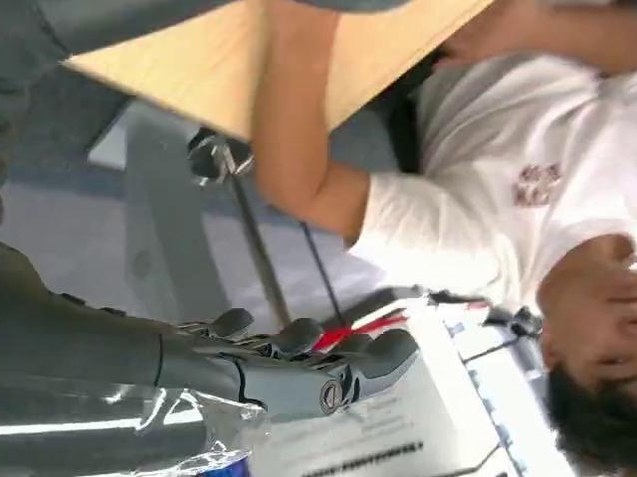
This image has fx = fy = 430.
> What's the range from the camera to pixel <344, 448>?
17.2 feet
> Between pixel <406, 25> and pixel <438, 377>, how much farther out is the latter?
15.0 feet
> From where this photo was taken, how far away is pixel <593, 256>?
2.2 feet
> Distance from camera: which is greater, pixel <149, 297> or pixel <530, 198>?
pixel <149, 297>
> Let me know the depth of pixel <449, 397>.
16.3 feet
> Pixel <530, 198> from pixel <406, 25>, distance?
1.1 feet
